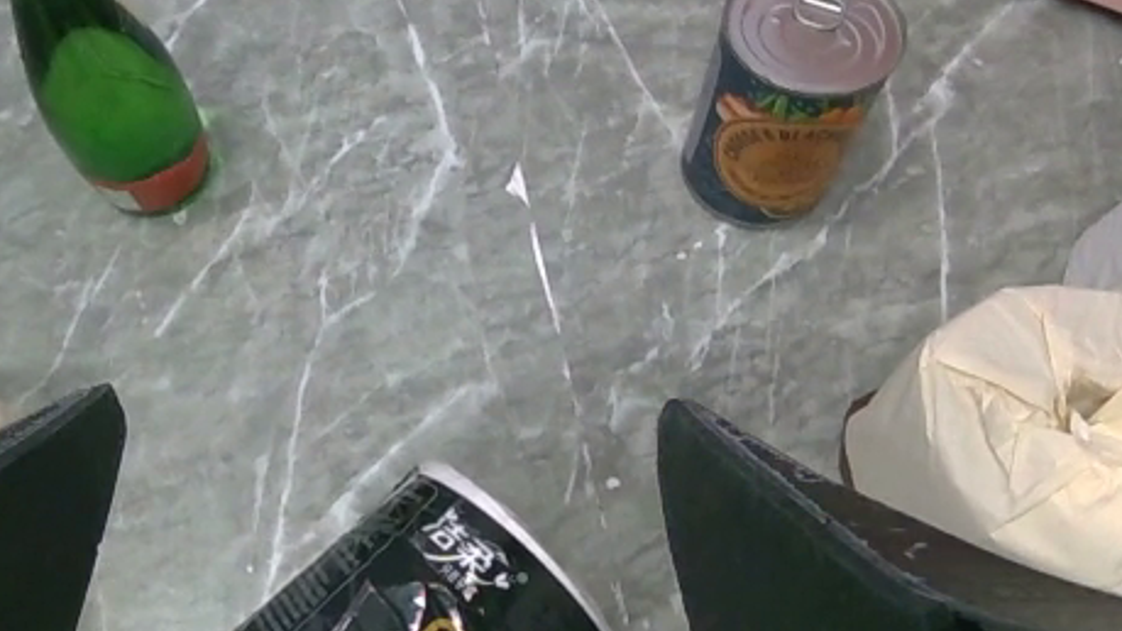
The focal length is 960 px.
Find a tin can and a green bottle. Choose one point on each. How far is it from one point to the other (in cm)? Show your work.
Tin can: pixel (810, 42), depth ≈ 39.4 cm
Green bottle: pixel (116, 101), depth ≈ 42.7 cm
Offset across the image ≈ 29.8 cm
Depth offset = 42.7 − 39.4 = 3.3 cm
Distance = √(offset across the image² + depth offset²) = √(29.8² + 3.3²) = 30.0 cm
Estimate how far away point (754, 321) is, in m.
0.455
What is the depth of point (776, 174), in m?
0.435
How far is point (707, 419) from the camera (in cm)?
13.1
